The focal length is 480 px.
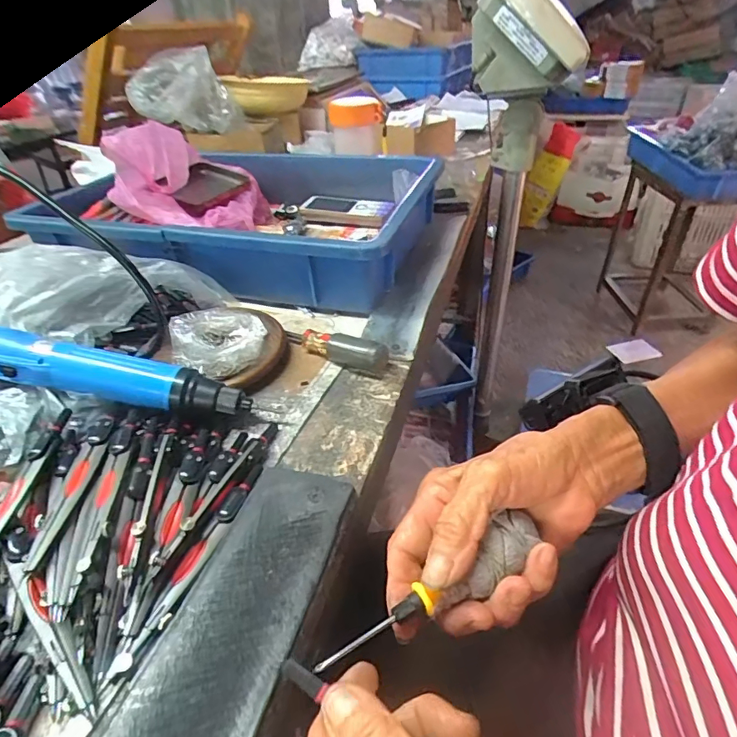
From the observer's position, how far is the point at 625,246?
6.840ft

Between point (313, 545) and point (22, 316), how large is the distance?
299mm

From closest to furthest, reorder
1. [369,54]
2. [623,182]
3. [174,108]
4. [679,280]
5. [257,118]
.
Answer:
[174,108]
[257,118]
[369,54]
[679,280]
[623,182]

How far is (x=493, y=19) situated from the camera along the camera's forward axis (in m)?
0.584

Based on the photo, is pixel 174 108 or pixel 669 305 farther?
pixel 669 305

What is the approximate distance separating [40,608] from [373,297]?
33.9 centimetres

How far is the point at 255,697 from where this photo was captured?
7.83 inches

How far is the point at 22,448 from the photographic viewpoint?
1.018ft

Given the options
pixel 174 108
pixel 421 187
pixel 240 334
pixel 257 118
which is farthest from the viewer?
pixel 257 118

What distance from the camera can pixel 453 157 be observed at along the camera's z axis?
0.828 meters

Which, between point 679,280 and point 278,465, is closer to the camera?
point 278,465

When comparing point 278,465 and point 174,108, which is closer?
point 278,465

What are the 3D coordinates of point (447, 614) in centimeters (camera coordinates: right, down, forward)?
(3.7, 11.5, 22.6)

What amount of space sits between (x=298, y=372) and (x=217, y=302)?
0.131 metres

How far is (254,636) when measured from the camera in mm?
220

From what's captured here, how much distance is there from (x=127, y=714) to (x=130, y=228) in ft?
1.318

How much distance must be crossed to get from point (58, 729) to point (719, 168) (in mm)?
1422

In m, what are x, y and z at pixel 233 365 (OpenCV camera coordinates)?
(-0.108, -0.002, 0.384)

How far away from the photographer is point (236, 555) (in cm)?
25.2

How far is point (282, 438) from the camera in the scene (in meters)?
0.336

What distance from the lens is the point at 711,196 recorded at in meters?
1.171

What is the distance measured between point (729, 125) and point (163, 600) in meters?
1.450

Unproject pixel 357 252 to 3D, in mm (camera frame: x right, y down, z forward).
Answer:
(-9, -96, 400)
